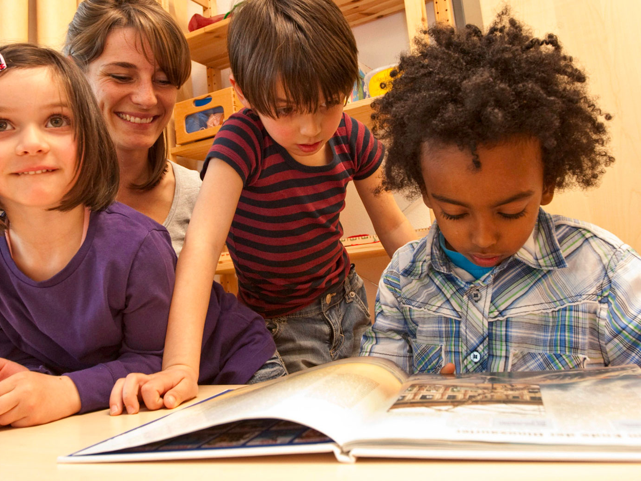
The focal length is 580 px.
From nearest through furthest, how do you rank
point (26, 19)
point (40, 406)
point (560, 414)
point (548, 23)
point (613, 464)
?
point (613, 464) < point (560, 414) < point (40, 406) < point (548, 23) < point (26, 19)

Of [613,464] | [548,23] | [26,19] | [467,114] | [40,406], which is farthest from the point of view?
[26,19]

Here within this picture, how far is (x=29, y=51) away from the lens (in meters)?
0.79

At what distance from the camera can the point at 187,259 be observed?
0.85m

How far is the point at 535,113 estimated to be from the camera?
0.73 meters

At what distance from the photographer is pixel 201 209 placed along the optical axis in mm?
920

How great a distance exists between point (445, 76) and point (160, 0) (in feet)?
5.61

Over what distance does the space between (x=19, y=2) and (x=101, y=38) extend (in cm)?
79

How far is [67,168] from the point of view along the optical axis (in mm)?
755

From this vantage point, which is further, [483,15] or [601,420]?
[483,15]

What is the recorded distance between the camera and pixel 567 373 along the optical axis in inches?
22.9

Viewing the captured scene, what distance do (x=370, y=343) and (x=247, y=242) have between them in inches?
12.7

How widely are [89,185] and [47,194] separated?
0.07m

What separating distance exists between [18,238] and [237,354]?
1.23 feet

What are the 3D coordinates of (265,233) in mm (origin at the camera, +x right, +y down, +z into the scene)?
(-104, -13, 1083)

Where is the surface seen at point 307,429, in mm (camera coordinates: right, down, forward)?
(-10, 134, 410)

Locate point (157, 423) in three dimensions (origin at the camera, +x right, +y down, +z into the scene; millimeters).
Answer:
(-131, 147, 457)

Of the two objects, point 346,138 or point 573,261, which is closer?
point 573,261

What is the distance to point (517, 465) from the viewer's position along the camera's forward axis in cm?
33

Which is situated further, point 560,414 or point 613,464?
point 560,414

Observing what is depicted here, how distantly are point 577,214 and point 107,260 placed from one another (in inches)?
31.8

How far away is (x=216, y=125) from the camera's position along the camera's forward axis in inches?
74.7

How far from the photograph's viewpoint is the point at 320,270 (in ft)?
3.70
